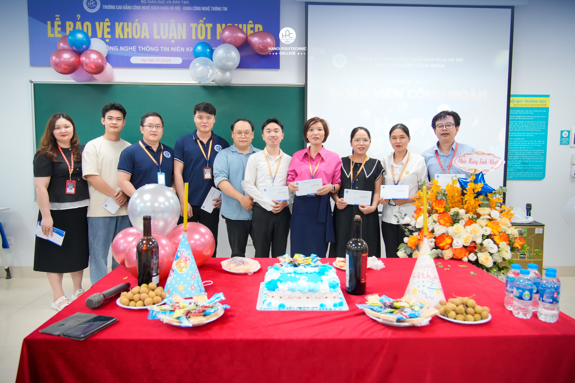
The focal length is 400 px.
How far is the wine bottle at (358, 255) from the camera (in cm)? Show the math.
Edge pixels: (357, 215), (357, 295)
True size: about 29.8 cm
Size in the image = 295 - 215 = 80 px
Depth = focal length * true size / size in the image = 400 * 29.8 / 80 = 149.0 cm
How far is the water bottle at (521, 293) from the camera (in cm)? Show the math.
Edge pixels: (525, 269), (522, 318)
True size: about 16.9 cm
Size in the image = sqrt((525 - 522)^2 + (318 - 269)^2) = 49 px
Depth = focal length * true size / size in the image = 400 * 16.9 / 49 = 138.0 cm
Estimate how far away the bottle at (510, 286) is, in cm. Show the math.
Edge pixels: (516, 263), (506, 308)
True size: about 15.7 cm
Size in the image = sqrt((516 - 506)^2 + (308 - 263)^2) = 46 px
Depth = focal length * true size / size in the image = 400 * 15.7 / 46 = 136.5 cm
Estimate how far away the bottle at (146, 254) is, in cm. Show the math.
Edge pixels: (146, 215), (147, 284)
True size: about 28.0 cm
Size in the image = sqrt((147 - 146)^2 + (284 - 215)^2) = 69 px
Depth = focal length * true size / size in the image = 400 * 28.0 / 69 = 162.3 cm
